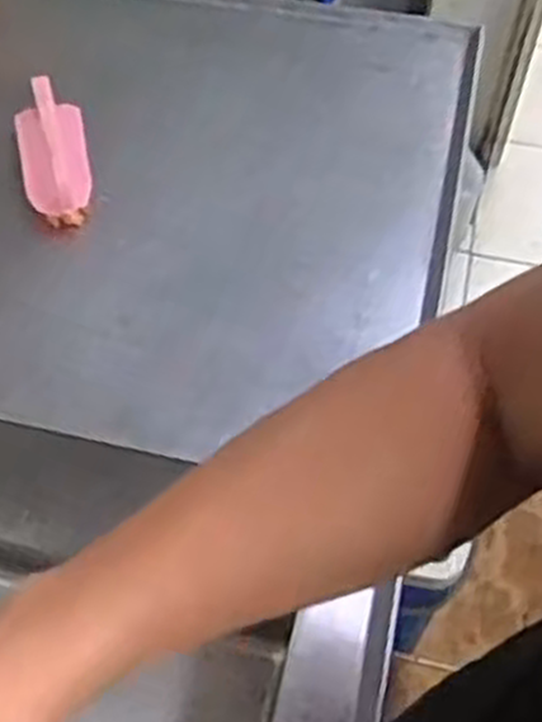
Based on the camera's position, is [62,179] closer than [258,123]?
Yes

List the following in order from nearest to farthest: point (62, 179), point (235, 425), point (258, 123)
point (235, 425) → point (62, 179) → point (258, 123)

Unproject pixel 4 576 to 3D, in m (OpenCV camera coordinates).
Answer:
(-0.272, 0.217, 1.026)

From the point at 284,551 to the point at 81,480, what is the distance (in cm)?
42.3

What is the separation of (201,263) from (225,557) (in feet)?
1.495

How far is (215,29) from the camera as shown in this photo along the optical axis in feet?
3.106

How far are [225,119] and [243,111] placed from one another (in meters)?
0.019

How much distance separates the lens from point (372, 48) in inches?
36.41

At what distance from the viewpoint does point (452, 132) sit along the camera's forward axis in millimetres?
884

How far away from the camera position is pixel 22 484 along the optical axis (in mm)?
837

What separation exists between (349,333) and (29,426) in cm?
24.9

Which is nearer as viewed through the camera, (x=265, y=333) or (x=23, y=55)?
(x=265, y=333)

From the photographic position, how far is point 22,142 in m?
0.837

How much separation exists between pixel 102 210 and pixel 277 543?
50.2cm

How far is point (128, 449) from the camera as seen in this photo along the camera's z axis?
72.8 centimetres

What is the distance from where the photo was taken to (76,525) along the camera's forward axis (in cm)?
88.1

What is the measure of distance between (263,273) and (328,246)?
0.182 feet

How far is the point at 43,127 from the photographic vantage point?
0.831 meters

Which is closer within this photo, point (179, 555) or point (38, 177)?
point (179, 555)

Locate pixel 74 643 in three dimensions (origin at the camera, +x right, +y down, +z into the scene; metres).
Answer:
(-0.074, 0.105, 0.380)

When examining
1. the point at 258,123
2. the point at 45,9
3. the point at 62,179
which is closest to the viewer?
the point at 62,179

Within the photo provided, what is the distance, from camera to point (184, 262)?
822mm

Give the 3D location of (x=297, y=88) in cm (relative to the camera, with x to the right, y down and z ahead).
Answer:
(2.4, -25.1, 91.0)
